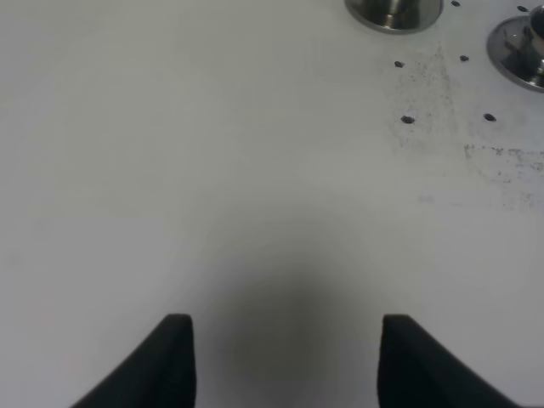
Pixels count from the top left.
Operator: depth of the point at (150, 251)
I need it in centimeters. Digits only.
Robot: 33.6
Operator: The point at (281, 291) — depth? I need it in centimeters. Digits only.
Robot: 32.7
Operator: Compare the point at (382, 119) with the point at (126, 346): which one is closer to the camera?
Robot: point at (126, 346)
Operator: Is the point at (499, 303) or is the point at (438, 132) the farther one from the camera?
Robot: point at (438, 132)
